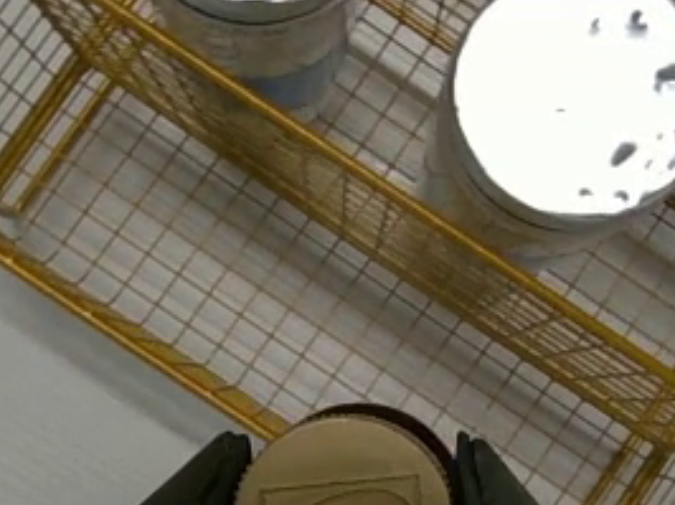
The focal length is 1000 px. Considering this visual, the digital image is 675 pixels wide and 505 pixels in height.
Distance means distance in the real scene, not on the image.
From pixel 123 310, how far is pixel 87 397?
3.7 centimetres

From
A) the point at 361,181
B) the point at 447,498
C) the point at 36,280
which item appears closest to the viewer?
the point at 447,498

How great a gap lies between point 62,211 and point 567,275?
0.656 ft

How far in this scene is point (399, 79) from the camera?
0.400m

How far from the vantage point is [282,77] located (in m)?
0.272

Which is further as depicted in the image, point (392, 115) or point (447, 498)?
point (392, 115)

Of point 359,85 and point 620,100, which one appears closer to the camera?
point 620,100

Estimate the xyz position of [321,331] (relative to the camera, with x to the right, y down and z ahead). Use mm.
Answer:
(-6, 31, 392)

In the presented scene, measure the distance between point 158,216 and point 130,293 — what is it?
0.104 feet

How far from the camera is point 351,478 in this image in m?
0.118

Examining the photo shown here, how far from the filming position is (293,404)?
39.1 centimetres

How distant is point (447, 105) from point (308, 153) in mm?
48

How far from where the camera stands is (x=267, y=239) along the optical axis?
39.6 centimetres

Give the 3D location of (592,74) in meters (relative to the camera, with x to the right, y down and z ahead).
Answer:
(0.055, -0.038, 0.216)

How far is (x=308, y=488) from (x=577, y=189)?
0.118m

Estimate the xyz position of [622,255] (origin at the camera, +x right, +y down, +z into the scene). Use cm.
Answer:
(11.3, 0.1, 39.0)

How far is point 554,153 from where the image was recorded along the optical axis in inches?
8.44

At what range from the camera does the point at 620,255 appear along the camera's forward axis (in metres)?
0.390

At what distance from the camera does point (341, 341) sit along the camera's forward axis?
391 mm

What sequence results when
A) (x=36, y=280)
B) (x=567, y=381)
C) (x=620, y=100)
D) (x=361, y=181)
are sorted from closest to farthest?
(x=620, y=100) → (x=361, y=181) → (x=36, y=280) → (x=567, y=381)

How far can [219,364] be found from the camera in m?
0.393

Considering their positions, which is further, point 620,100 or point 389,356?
point 389,356

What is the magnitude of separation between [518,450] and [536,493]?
0.019 meters
